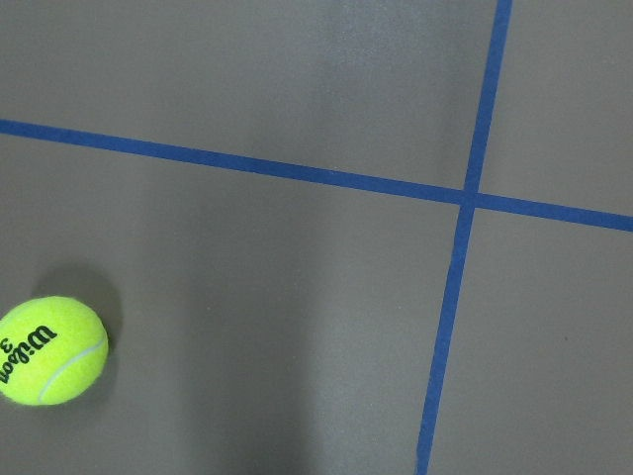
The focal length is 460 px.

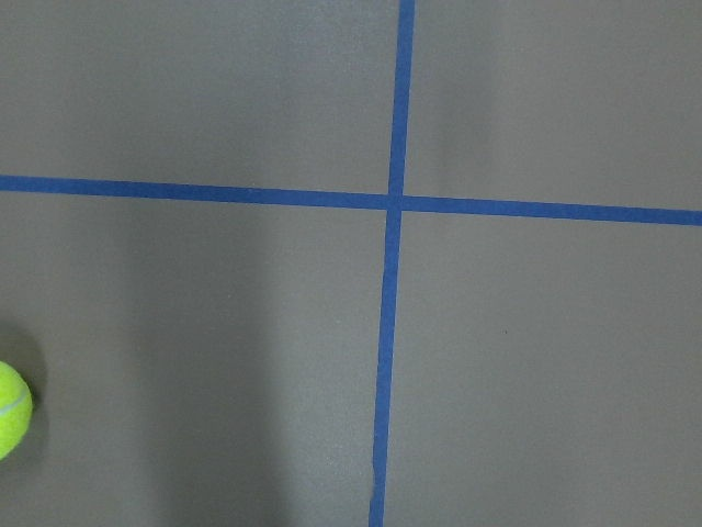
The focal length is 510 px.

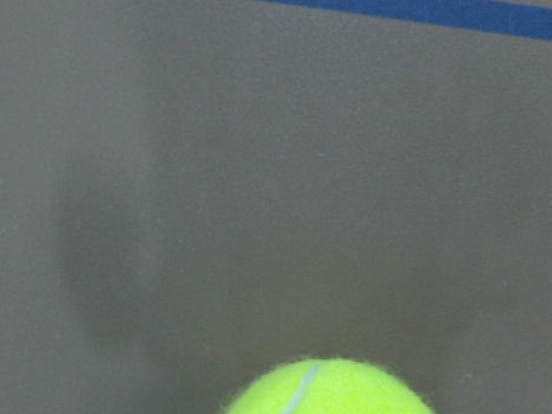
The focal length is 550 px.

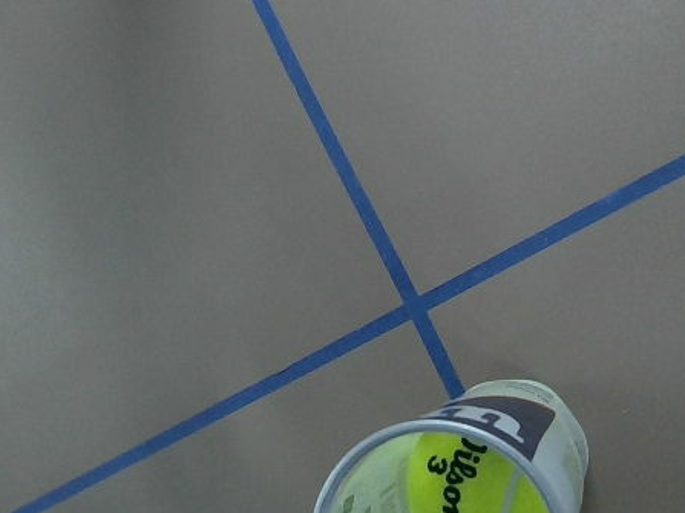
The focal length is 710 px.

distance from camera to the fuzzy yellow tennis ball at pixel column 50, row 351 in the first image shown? about 26.9cm
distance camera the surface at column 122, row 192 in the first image about 32.5cm
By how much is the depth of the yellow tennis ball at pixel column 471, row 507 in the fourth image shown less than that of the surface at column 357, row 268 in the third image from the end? 7.9cm
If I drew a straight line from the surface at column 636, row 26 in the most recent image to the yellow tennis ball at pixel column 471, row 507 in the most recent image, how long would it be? about 28.0cm
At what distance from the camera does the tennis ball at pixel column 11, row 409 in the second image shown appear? about 29.8cm
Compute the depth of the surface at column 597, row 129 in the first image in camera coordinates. about 30.5cm
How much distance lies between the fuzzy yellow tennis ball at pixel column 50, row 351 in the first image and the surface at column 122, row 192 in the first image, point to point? about 11.6cm
